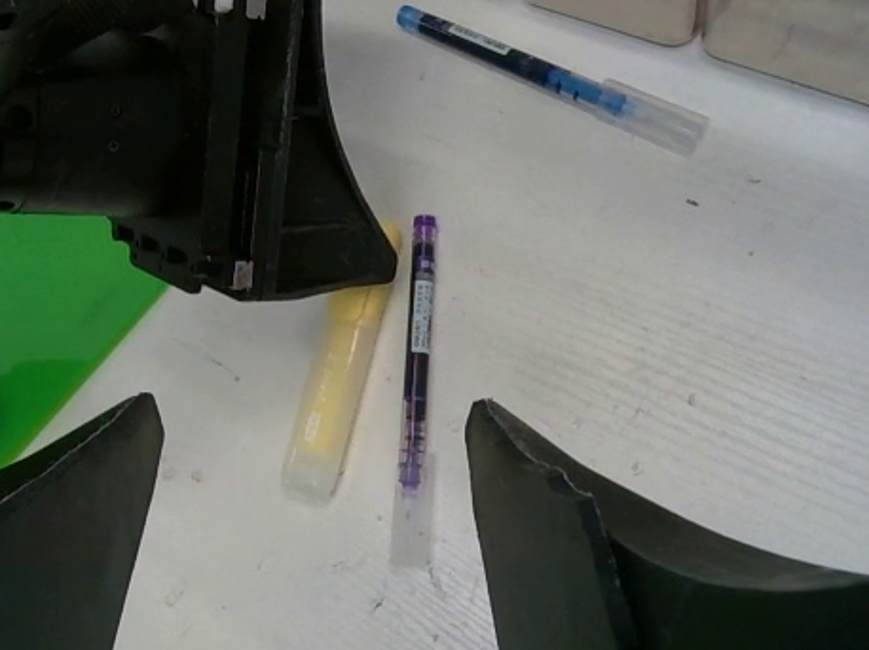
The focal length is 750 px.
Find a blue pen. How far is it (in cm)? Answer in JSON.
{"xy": [632, 110], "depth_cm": 28.8}
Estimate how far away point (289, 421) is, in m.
0.323
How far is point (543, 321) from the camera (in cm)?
28.9
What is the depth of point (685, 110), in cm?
28.2
